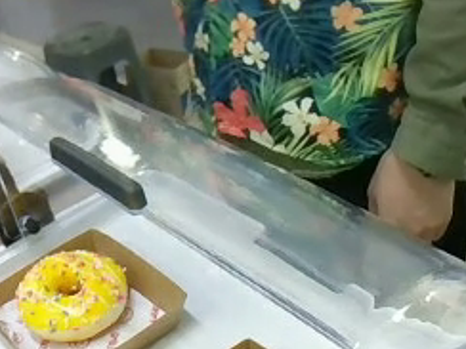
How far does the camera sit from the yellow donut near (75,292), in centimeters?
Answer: ~58.2 centimeters
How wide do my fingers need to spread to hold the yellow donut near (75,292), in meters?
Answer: ~0.093 meters
